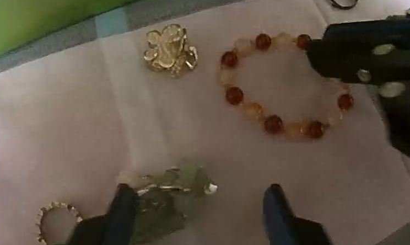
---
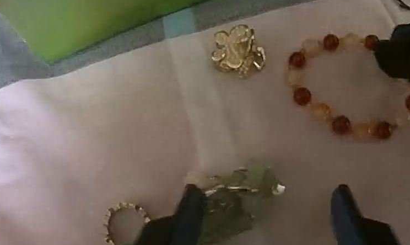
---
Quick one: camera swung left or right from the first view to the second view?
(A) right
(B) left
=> (B)
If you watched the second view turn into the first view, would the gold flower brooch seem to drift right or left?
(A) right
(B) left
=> (B)
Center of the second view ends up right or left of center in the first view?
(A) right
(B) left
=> (B)
